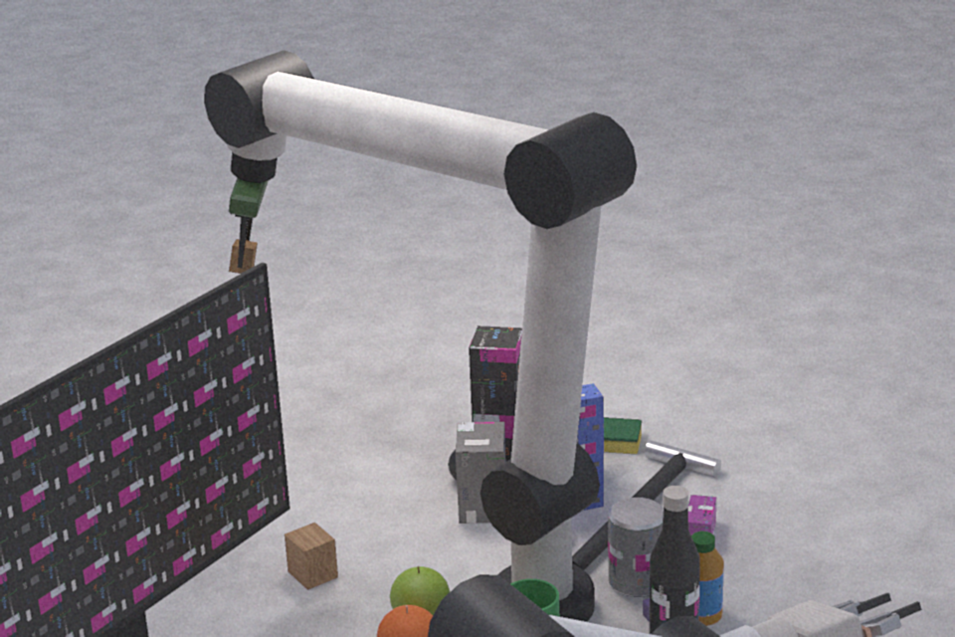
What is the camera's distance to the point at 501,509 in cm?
222.9

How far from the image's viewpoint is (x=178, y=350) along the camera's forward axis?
2058 mm

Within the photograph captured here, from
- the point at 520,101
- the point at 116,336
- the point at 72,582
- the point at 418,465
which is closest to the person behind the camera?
the point at 72,582

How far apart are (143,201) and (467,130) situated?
5.377 feet

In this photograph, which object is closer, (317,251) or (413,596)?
(413,596)

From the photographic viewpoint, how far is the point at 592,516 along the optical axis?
8.274ft

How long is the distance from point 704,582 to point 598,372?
0.69 m

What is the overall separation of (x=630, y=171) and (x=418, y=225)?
1.45 m

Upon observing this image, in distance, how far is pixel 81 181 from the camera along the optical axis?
369.3 centimetres

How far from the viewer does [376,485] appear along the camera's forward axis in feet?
8.57

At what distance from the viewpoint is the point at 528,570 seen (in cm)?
226.5

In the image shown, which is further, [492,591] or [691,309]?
[691,309]

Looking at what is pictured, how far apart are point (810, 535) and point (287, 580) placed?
0.71m

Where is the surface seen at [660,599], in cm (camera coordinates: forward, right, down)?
(218.1, 21.9, 33.7)

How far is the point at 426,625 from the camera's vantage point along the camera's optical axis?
7.228 feet

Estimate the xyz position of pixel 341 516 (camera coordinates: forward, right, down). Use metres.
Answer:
(2.544, -0.190, 0.277)

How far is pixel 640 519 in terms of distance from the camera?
7.583 ft
